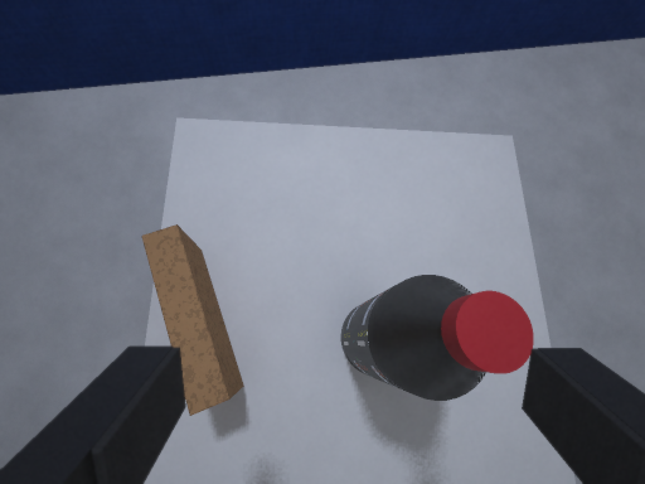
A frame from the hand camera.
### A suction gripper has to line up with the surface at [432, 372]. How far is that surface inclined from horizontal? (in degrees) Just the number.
62

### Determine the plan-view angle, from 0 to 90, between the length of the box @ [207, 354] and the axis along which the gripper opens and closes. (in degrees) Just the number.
68

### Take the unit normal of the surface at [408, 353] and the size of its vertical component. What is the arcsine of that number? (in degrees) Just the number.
28

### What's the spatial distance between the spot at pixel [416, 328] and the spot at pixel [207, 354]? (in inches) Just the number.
5.4

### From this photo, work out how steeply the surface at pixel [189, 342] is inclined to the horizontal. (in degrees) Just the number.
0

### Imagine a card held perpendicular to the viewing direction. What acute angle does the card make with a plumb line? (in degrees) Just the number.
73

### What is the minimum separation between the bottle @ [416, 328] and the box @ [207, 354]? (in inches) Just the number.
3.4

